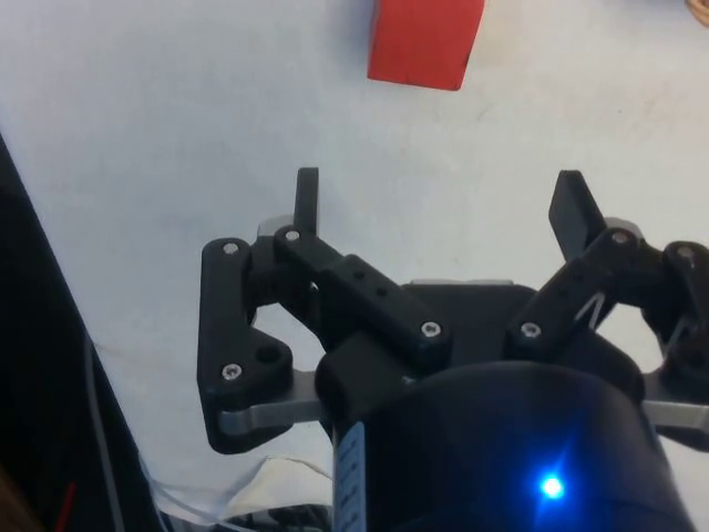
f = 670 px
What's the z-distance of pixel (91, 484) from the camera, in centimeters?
103.2
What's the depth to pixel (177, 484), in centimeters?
77.0
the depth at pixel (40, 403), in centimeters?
99.4
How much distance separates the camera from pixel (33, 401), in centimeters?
99.0
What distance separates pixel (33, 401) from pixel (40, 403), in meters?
0.010
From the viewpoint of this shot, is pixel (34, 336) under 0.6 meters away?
no
